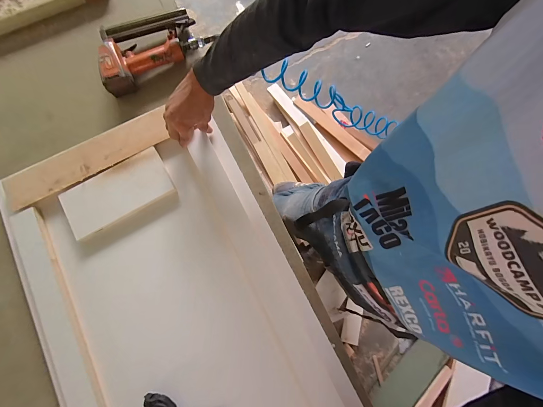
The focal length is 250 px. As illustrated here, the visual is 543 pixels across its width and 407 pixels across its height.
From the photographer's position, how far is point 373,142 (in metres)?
1.289

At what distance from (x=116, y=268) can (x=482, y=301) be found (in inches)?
23.30

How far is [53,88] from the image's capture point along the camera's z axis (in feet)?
1.933

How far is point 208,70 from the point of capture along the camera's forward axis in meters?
0.397

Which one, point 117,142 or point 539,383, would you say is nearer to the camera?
point 539,383

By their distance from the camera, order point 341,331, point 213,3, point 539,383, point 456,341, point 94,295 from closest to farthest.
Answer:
1. point 539,383
2. point 456,341
3. point 94,295
4. point 341,331
5. point 213,3

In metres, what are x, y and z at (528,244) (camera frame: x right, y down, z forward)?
(0.200, 0.032, 0.190)

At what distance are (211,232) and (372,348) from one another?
1.121m

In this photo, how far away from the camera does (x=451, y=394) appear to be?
45.36 inches

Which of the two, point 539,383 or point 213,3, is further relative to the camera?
point 213,3

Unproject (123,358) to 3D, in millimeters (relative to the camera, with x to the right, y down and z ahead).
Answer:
(-277, 290, 458)

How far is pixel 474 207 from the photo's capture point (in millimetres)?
227

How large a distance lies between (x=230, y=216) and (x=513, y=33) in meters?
0.460

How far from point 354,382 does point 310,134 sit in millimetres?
1137

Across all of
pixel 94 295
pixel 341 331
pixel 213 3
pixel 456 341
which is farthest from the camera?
pixel 213 3

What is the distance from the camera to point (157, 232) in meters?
0.508

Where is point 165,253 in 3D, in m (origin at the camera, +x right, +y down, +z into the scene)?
(-0.217, 0.102, 0.504)

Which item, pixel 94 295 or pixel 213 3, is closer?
pixel 94 295

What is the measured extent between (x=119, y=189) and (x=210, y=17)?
1.335 metres

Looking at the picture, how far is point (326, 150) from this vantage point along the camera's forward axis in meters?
1.333

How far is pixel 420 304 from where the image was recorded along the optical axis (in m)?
0.336

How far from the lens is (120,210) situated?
1.656 feet

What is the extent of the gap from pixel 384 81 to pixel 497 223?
4.903ft
